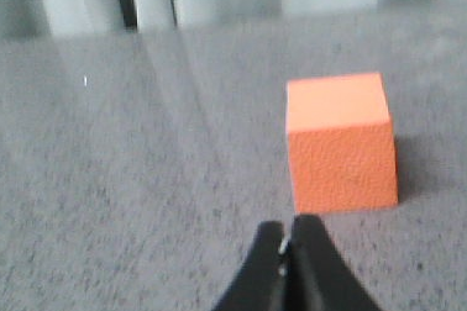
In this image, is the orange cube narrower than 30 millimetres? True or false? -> False
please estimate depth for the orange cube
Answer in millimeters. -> 331 millimetres
